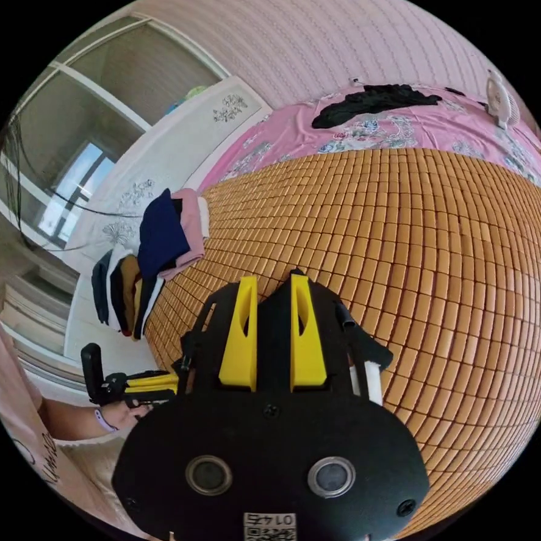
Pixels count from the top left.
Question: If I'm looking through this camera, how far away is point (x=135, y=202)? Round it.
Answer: 68cm

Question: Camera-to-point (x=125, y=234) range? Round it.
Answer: 67cm

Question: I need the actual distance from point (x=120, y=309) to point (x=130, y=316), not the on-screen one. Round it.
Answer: 5cm

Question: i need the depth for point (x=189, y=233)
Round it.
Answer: 48cm

